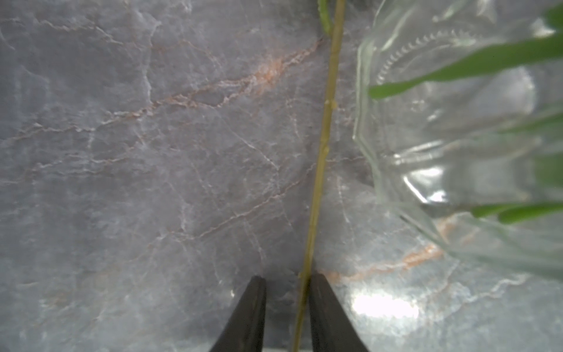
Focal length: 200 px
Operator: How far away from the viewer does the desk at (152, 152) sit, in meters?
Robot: About 0.10 meters.
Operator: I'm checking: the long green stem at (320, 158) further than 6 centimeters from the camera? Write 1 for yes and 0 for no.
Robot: 1
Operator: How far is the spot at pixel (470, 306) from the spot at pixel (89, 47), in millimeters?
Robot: About 224 millimeters.
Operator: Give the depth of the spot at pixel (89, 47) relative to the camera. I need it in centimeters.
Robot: About 10 centimeters.
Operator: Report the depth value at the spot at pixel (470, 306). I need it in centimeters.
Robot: About 9 centimeters.
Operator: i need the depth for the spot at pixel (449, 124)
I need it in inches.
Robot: About 4 inches.
